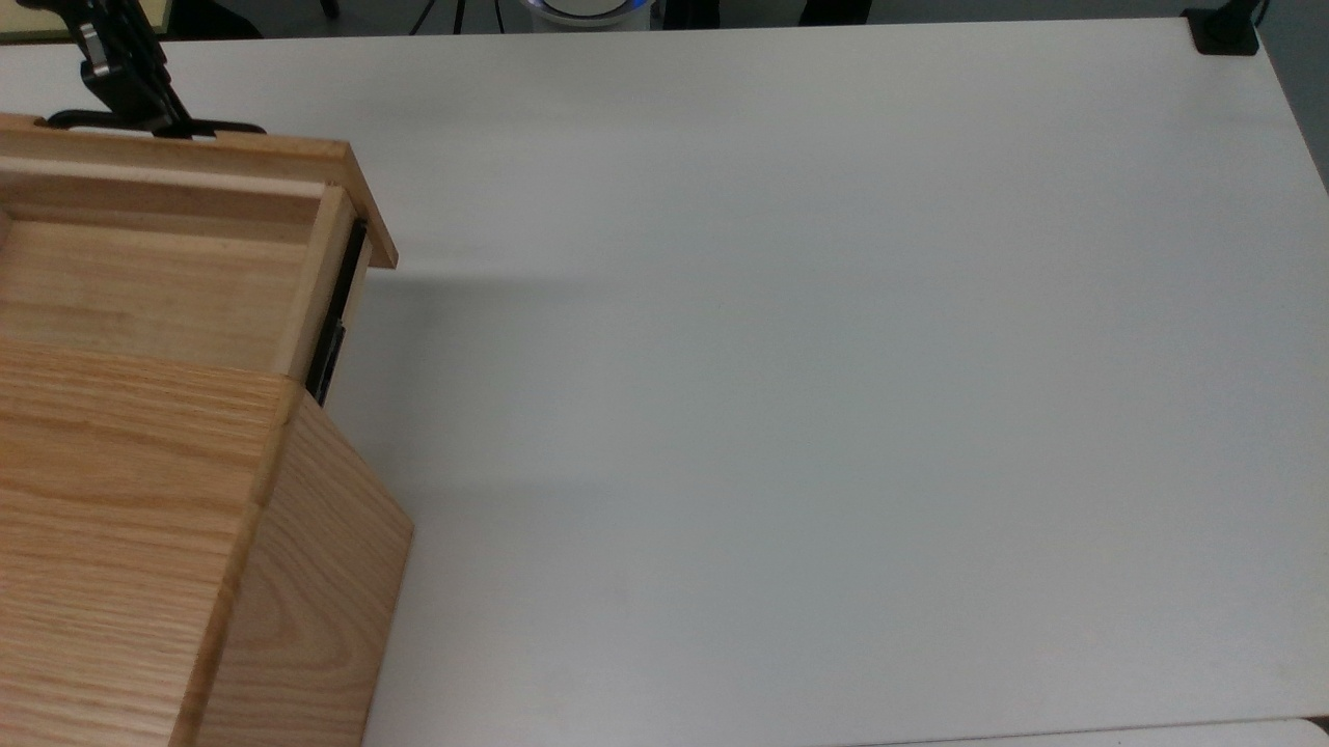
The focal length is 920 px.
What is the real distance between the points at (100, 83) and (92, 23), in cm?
3.8
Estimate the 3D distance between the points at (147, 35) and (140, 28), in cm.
0.6
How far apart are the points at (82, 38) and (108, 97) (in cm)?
3.7
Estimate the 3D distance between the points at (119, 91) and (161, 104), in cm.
3.1
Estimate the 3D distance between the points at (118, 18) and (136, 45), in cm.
1.9
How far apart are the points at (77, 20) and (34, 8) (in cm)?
2.5
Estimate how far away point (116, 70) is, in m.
0.591
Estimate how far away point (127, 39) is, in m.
0.623
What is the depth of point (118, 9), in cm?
62.9
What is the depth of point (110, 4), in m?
0.615
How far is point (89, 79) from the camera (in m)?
0.591
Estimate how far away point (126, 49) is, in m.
0.617
